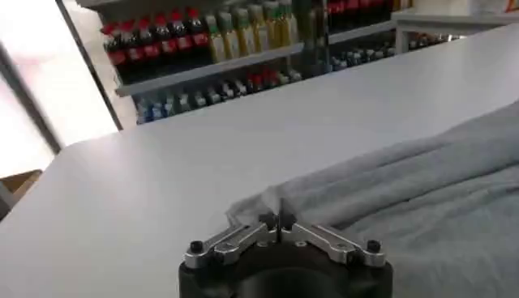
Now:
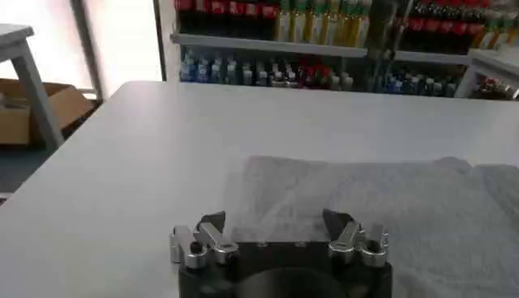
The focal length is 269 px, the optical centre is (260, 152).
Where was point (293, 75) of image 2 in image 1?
[244, 89]
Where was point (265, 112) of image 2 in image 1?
[204, 131]
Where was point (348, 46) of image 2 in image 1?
[284, 46]
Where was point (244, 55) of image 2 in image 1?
[193, 85]
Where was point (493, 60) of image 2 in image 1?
[416, 16]
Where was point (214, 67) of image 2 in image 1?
[167, 106]
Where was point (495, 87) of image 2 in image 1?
[429, 38]
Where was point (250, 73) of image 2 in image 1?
[203, 100]
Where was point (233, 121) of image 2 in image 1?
[174, 149]
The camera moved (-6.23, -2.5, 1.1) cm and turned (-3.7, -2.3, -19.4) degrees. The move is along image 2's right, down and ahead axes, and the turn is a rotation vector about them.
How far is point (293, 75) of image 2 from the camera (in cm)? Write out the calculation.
Match in image 1: (244, 89)
Lens distortion: small
With the camera's turn undone = (244, 89) rotated by (3.7, 2.3, 19.4) degrees = (280, 71)
Disparity in x = 280 - 293 = -13 px
Pixels from centre = 280 - 260 = 20 px
Depth = (focal length × move right - pixels from centre × move ahead) / disparity = (269 × (-6.23) - 20 × 1.1) / (-13) = (-1675.87 - 22) / (-13) = -1697.87 / (-13) = 130.6 cm
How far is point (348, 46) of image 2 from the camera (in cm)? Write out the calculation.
Match in image 1: (284, 46)
Lens distortion: small
With the camera's turn undone = (284, 46) rotated by (3.7, 2.3, 19.4) degrees = (334, 41)
Disparity in x = 334 - 348 = -14 px
Pixels from centre = 334 - 260 = 74 px
Depth = (focal length × move right - pixels from centre × move ahead) / disparity = (269 × (-6.23) - 74 × 1.1) / (-14) = (-1675.87 - 81.4) / (-14) = -1757.27 / (-14) = 125.5 cm
